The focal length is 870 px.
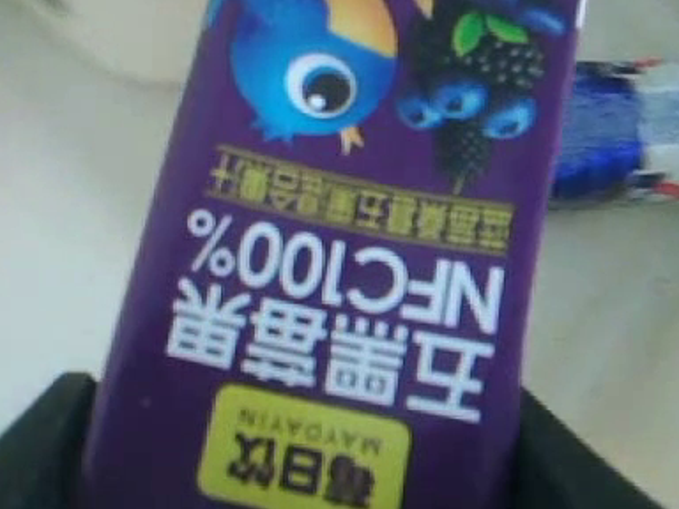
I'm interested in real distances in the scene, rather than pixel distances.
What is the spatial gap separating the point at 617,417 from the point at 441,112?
0.23 m

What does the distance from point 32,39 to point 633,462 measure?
0.25m

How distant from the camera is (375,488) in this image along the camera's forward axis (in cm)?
9.0

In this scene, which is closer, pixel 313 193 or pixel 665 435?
pixel 313 193

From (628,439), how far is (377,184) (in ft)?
0.73

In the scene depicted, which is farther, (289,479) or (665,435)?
(665,435)

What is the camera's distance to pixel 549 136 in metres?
0.10

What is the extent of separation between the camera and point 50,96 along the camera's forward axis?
305 mm

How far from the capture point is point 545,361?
1.066 feet

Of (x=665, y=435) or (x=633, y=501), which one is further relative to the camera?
(x=665, y=435)

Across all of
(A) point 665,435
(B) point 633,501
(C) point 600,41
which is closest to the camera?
(B) point 633,501

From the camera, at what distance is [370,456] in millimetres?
93

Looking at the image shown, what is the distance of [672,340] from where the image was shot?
315 mm

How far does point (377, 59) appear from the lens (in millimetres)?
102

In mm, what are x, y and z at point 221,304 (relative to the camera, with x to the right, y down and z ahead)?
(-13, 6, 95)

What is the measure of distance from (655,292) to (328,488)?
0.27 metres

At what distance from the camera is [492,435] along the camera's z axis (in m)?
0.09

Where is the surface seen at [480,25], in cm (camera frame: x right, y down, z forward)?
(1.7, -2.7, 10.3)

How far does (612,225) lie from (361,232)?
0.864 ft

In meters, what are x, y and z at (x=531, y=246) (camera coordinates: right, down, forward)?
(0.021, -0.001, 0.098)

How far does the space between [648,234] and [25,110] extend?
0.776 ft

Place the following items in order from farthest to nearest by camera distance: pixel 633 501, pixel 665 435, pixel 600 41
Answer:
pixel 600 41 > pixel 665 435 > pixel 633 501

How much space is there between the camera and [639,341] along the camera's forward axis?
32.6 centimetres
